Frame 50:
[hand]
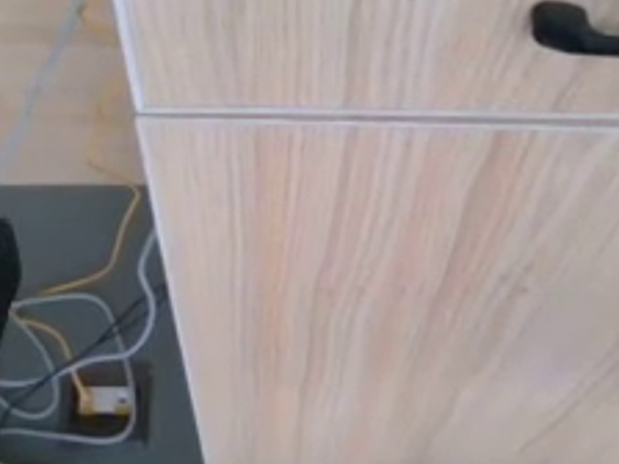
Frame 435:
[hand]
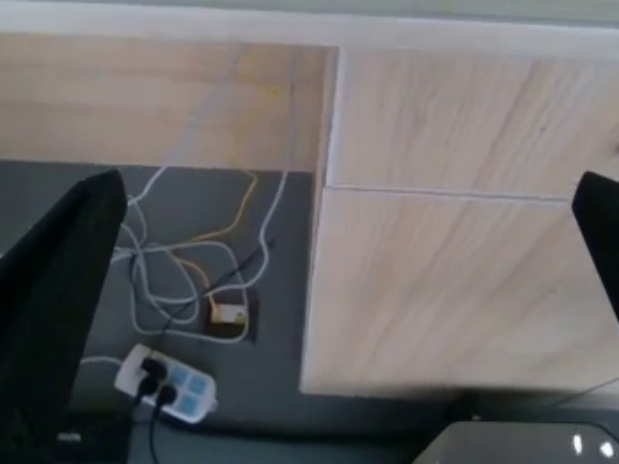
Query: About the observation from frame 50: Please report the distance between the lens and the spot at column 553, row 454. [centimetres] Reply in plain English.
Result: The distance from the camera to the spot at column 553, row 454 is 83.2 cm.
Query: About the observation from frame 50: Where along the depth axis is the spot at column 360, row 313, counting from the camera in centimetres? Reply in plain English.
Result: Seen from the camera, the spot at column 360, row 313 lies at a depth of 57.0 cm.
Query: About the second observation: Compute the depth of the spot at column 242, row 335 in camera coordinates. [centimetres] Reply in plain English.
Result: The estimated depth of the spot at column 242, row 335 from the camera is 105.2 cm.
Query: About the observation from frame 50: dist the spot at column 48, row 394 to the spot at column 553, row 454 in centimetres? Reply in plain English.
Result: The distance from the spot at column 48, row 394 to the spot at column 553, row 454 is 58.0 cm.
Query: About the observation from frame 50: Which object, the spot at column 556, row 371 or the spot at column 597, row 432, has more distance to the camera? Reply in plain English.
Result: From the camera's viewpoint, the farther of the spot at column 556, row 371 and the spot at column 597, row 432 is the spot at column 597, row 432.
